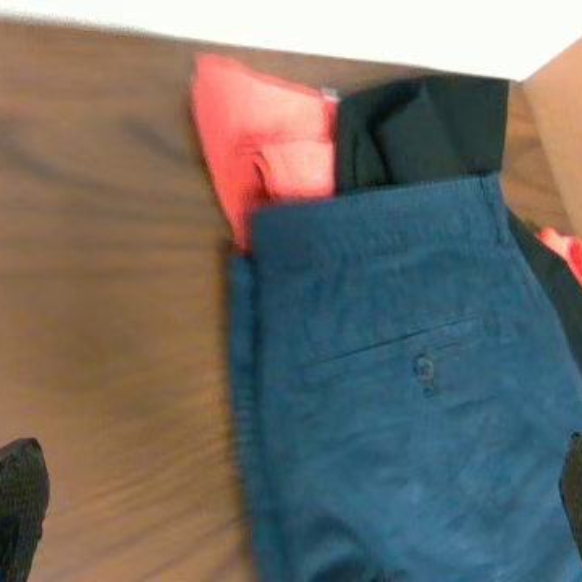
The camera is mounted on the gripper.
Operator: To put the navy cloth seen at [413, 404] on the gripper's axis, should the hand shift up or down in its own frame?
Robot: Shift down.
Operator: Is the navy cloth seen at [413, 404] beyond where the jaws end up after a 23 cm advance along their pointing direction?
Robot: No.
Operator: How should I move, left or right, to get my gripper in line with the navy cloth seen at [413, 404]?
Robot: Right, as far as I can tell.
